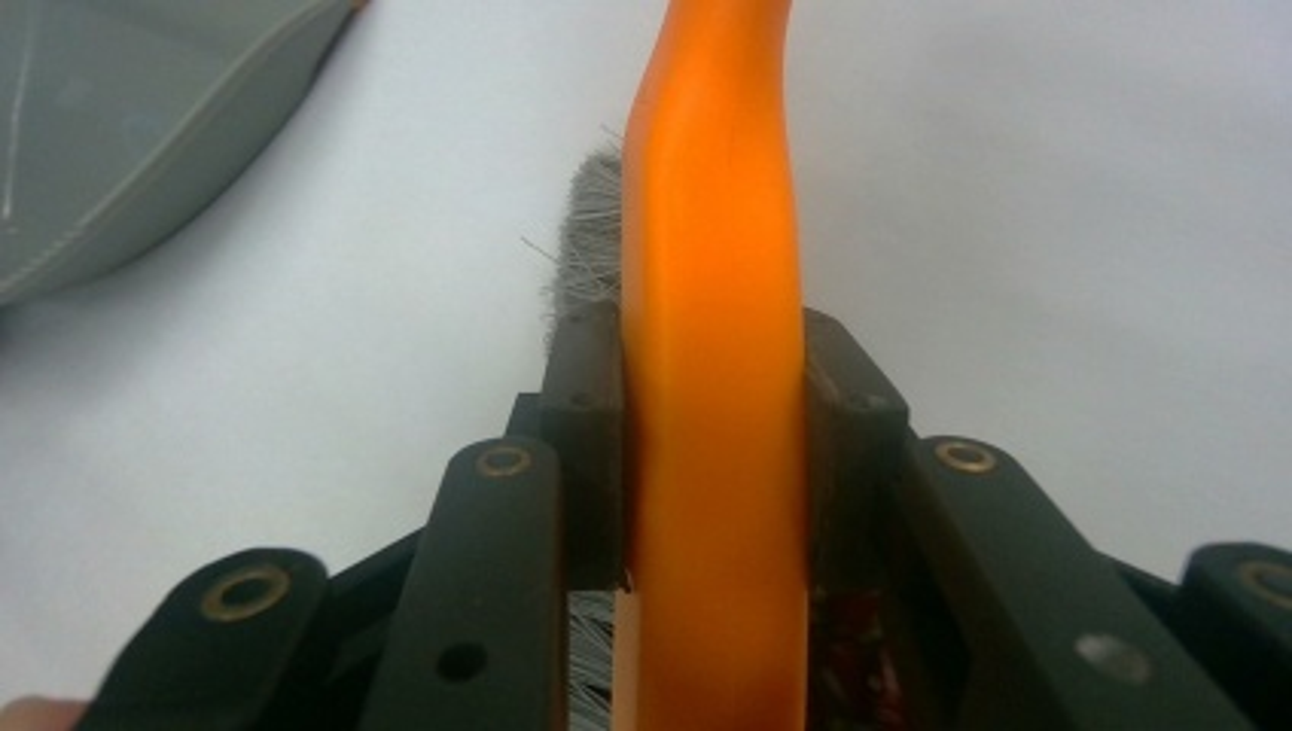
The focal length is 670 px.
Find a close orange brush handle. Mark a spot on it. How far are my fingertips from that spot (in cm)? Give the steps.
Where the fingertips would meet: at (697, 403), depth ≈ 11.2 cm
Close orange brush handle: at (714, 379), depth ≈ 7.7 cm
Ahead = object depth - fingertip depth = 7.7 - 11.2 = -3.5 cm
Right of the fingertips ≈ -0.1 cm
Down from the fingertips ≈ -0.5 cm
Total distance = sqrt(ahead^2 + right^2 + down^2) = sqrt((-3.5)^2 + (-0.1)^2 + (-0.5)^2) = 3.5 cm
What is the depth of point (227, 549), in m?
0.162
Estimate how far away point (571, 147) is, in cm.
15.6
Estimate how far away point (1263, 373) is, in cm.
11.1
